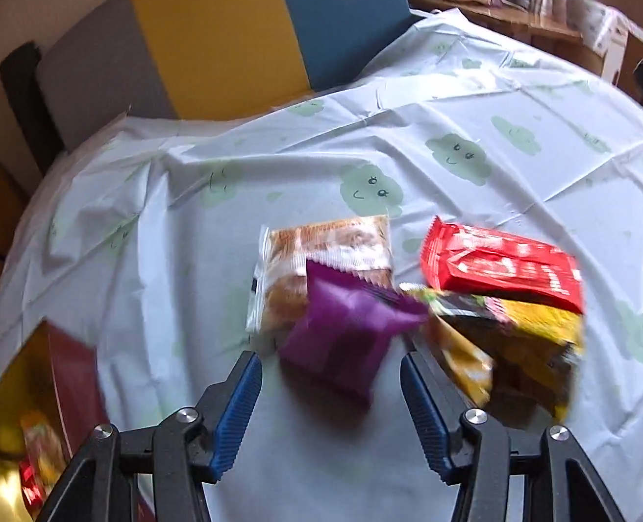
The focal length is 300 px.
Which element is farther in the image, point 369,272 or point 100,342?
point 100,342

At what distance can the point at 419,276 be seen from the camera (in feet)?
0.580

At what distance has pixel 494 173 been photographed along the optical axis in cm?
21.6

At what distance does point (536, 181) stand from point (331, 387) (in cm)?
23.5

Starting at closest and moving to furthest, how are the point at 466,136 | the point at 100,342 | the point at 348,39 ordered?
the point at 100,342 < the point at 466,136 < the point at 348,39

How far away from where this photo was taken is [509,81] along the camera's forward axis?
0.319 metres

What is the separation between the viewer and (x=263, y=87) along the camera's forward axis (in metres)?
0.728

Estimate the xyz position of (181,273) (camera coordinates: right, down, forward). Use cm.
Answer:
(-10.7, 0.9, 21.2)

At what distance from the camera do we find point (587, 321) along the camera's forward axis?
13.5 centimetres

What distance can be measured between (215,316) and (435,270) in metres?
0.136

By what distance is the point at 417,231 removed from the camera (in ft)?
0.645

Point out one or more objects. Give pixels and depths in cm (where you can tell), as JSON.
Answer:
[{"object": "clear pastry packet", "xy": [329, 247]}, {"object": "purple packet", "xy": [345, 334], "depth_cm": 12.1}, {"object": "gold box", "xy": [9, 424]}, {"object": "tablecloth", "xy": [509, 225], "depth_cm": 18.7}]

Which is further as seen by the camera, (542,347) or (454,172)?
(454,172)

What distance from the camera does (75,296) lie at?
0.740 ft

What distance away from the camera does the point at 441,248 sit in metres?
0.166

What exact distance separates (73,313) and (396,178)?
0.319 metres

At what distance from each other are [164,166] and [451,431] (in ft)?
1.151

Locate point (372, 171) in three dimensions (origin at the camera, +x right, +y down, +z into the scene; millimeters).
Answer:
(41, -73, 236)
